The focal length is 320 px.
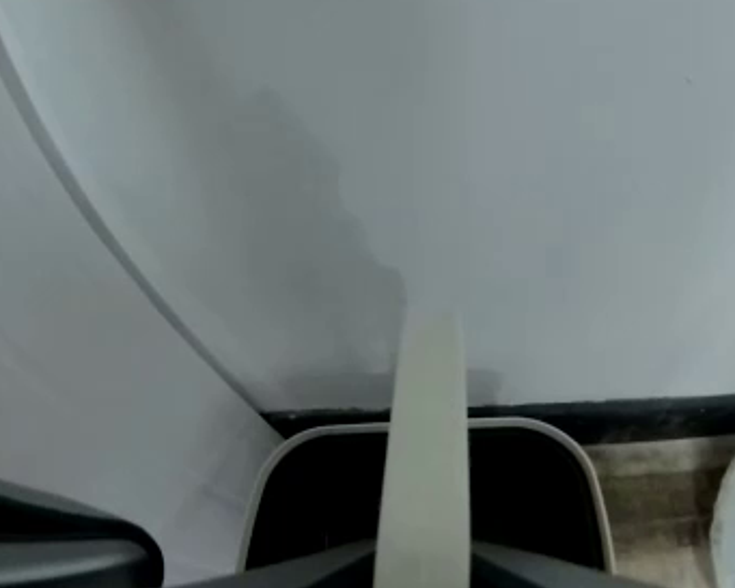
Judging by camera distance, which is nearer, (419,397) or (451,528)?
(451,528)

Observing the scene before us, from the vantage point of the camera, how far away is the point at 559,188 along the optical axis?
17.3cm

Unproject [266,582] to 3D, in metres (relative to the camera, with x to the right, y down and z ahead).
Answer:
(-0.023, 0.056, 0.047)

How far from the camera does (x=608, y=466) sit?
29.6cm

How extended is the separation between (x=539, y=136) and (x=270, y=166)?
0.15m

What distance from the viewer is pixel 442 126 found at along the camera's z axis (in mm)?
169

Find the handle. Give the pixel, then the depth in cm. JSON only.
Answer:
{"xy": [423, 543], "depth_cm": 5.9}

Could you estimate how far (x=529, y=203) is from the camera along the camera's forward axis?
183mm

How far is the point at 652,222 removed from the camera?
0.16m

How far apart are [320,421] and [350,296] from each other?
21.1 cm

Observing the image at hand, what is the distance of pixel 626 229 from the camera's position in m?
0.17

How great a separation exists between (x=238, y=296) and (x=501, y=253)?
212 millimetres

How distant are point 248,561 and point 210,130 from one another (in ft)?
0.96

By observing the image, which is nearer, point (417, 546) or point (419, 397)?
point (417, 546)

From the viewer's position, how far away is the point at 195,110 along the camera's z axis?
184 mm

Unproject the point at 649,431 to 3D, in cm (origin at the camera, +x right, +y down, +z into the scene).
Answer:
(34.6, 15.1, 28.1)

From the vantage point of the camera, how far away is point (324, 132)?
184mm

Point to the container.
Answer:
(527, 487)

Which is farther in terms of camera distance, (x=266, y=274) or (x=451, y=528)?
(x=266, y=274)
